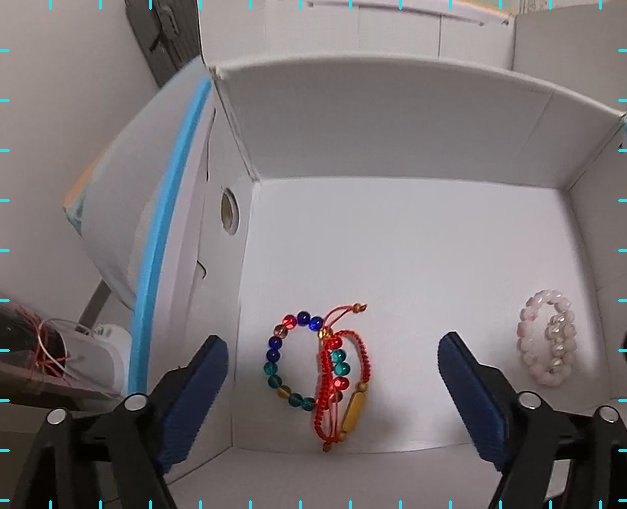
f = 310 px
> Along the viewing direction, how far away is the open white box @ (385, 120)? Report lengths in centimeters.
21cm.
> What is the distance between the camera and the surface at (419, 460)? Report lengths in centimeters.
16cm.
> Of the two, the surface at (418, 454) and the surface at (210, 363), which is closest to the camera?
The surface at (210, 363).
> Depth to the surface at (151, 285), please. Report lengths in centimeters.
12cm.
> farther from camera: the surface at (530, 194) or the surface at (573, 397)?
The surface at (530, 194).
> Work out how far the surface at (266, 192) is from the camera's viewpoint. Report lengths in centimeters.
27cm.
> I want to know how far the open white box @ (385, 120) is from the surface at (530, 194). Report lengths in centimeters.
17cm.
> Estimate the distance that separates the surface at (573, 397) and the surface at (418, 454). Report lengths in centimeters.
15cm.
